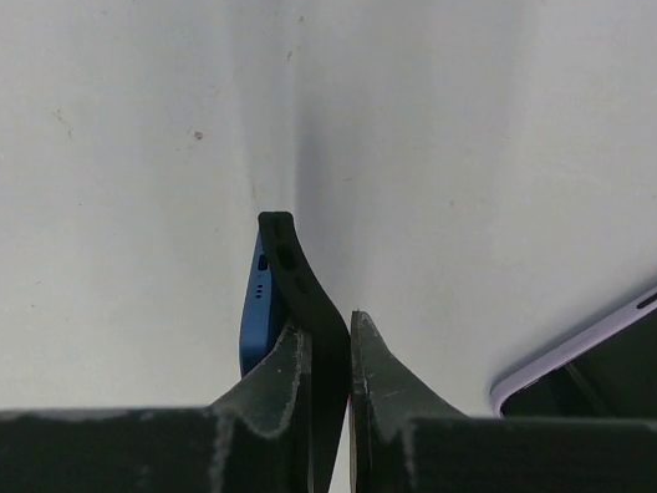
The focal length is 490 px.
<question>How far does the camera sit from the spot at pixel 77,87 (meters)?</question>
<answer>That's 0.243 meters.</answer>
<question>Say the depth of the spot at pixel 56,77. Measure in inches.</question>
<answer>I'd say 9.6 inches.</answer>
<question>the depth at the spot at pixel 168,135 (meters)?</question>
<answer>About 0.245 meters.</answer>
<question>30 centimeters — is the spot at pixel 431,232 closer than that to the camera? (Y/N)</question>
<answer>Y.</answer>
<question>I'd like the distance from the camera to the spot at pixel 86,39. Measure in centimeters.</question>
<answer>Its depth is about 23.7 centimeters.</answer>
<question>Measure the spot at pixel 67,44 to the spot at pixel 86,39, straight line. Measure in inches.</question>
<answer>Approximately 0.4 inches.</answer>
